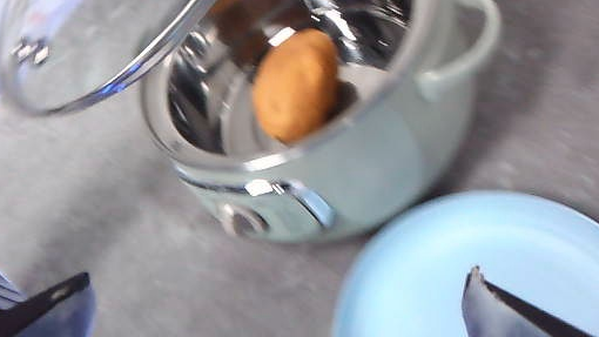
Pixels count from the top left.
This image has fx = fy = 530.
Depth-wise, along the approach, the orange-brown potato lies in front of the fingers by 280 mm.
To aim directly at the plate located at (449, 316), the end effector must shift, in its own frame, down.
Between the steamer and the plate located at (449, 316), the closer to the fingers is the steamer.
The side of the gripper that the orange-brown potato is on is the right.
